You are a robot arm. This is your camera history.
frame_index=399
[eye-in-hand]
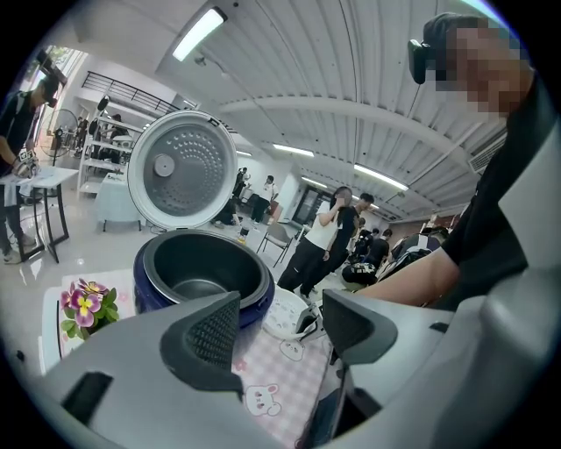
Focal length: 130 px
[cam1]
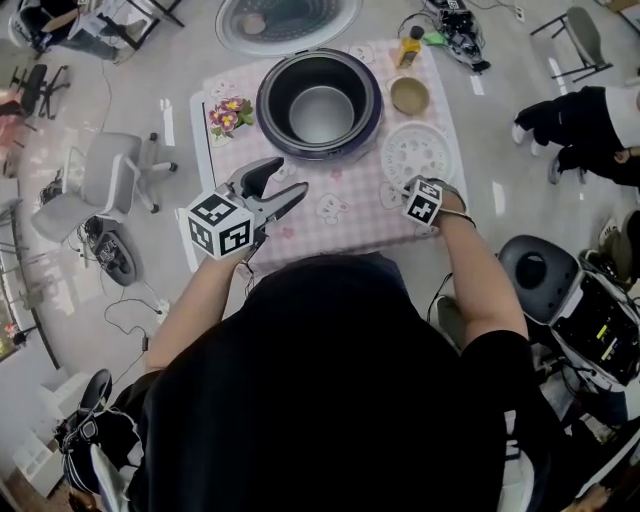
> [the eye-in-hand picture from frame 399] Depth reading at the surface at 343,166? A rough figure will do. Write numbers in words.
Three hundred forty centimetres.
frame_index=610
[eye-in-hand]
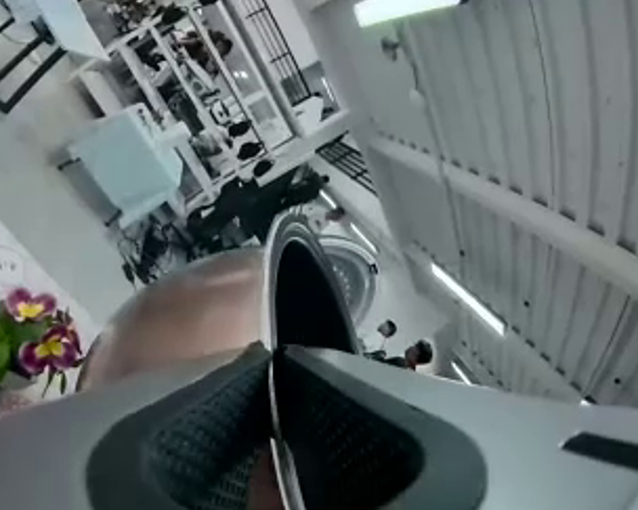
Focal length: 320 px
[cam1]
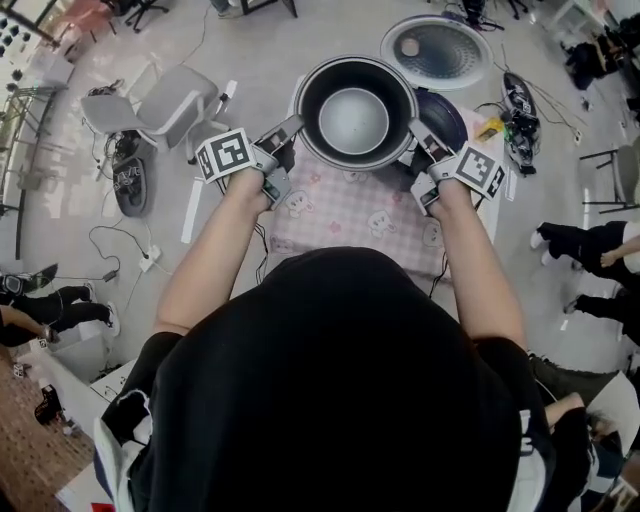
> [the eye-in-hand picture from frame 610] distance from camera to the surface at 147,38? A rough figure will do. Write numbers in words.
Two hundred fifty-seven centimetres.
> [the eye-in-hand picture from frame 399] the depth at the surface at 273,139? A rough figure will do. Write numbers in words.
Three hundred seventy-two centimetres.
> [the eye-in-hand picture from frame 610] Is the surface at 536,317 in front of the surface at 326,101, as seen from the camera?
Yes.
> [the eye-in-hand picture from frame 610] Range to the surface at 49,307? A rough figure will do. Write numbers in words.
Twenty-six centimetres.
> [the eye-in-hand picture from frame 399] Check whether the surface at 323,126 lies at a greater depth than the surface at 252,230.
No.
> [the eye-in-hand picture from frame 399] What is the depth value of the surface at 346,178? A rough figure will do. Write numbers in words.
Four hundred four centimetres.
